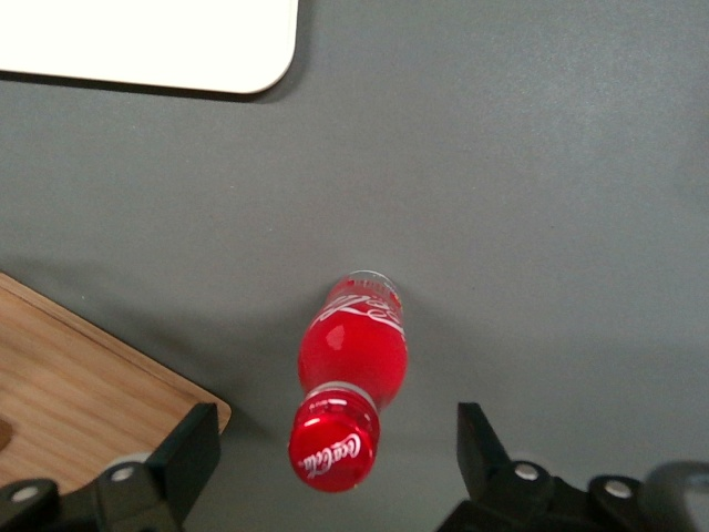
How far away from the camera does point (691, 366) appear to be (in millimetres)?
307

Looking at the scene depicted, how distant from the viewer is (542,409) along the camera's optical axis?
0.32m

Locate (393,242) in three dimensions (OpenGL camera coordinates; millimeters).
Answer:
(24, 17, -302)

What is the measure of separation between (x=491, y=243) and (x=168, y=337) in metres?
0.25

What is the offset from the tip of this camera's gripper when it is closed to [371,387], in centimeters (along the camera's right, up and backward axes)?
(1.5, 0.4, -1.8)

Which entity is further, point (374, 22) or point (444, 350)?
point (444, 350)

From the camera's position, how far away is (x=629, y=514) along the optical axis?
0.08m

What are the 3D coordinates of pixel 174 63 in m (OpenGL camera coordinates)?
(-0.124, 0.136, -0.284)

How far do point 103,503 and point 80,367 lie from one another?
0.711ft

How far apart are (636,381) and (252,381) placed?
0.28 meters

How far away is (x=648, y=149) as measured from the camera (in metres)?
0.28

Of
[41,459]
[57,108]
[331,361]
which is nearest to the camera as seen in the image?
[331,361]

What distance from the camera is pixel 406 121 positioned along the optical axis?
288 millimetres

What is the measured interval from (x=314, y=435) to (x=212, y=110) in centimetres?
24.3

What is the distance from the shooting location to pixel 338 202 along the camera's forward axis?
29.9 centimetres

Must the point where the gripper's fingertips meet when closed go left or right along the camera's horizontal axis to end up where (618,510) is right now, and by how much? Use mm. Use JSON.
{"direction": "right", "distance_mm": 60}

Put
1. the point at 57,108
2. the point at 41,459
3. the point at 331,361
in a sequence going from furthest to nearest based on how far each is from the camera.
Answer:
the point at 57,108 → the point at 41,459 → the point at 331,361

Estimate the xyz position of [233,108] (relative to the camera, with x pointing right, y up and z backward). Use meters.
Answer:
(-0.087, 0.109, -0.292)

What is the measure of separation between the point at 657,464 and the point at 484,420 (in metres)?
0.29

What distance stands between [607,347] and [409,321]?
0.476 feet

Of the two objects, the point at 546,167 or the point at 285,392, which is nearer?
the point at 546,167

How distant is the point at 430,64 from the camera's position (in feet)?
0.93

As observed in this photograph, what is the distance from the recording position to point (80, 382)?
25.7cm

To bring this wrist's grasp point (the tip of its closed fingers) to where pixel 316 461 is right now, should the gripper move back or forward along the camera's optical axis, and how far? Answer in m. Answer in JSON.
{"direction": "back", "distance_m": 0.023}

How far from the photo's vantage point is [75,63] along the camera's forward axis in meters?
0.29

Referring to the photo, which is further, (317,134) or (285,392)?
(285,392)

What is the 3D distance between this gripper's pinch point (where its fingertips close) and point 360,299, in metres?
0.07
